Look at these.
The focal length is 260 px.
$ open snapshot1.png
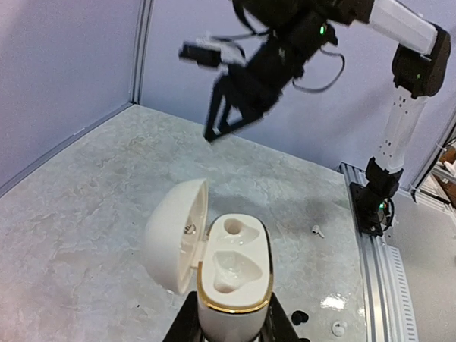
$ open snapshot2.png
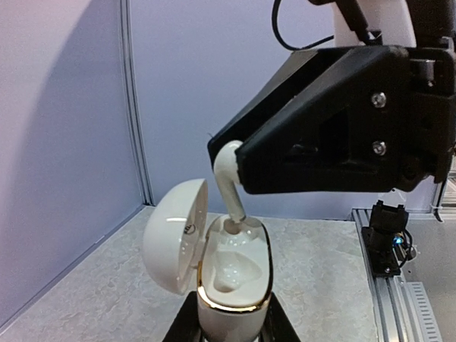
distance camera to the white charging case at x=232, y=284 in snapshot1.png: 0.07 metres
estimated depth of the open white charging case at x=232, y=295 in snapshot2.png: 0.06 metres
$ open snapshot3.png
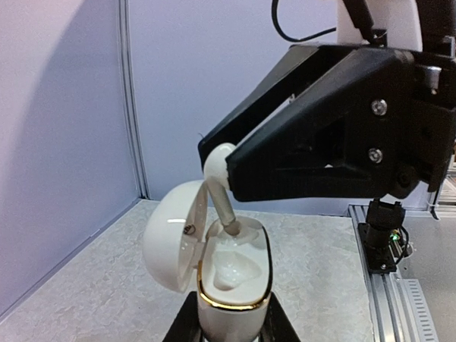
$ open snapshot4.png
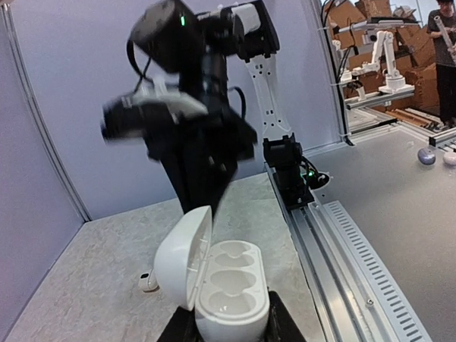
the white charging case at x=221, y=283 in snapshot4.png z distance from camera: 0.08 metres
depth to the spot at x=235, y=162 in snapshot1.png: 0.65 metres
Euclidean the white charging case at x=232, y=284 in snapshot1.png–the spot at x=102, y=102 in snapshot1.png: 0.75 metres
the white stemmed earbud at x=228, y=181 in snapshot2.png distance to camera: 0.09 metres
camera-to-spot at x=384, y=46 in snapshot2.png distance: 0.08 metres
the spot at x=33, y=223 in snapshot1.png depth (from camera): 0.35 metres
